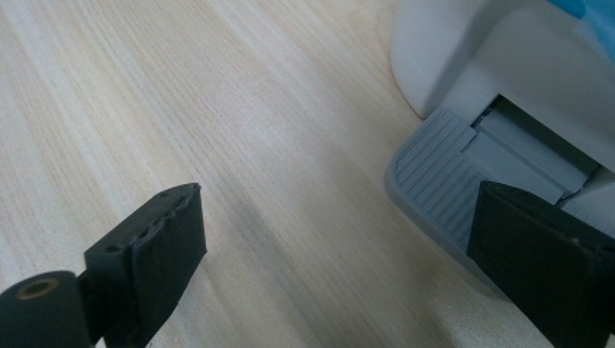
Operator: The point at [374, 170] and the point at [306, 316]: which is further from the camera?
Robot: the point at [374, 170]
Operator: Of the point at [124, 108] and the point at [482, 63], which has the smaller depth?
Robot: the point at [482, 63]
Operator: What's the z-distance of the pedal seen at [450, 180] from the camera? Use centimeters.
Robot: 11 centimeters
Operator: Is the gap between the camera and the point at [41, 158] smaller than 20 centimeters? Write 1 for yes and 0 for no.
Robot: 1
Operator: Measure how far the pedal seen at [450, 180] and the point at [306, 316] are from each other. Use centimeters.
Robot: 7 centimeters
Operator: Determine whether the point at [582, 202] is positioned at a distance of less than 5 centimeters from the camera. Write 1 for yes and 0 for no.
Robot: 0
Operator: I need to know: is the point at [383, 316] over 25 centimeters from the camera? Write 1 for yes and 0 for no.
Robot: 0
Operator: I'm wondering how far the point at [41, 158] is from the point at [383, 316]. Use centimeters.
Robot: 14 centimeters
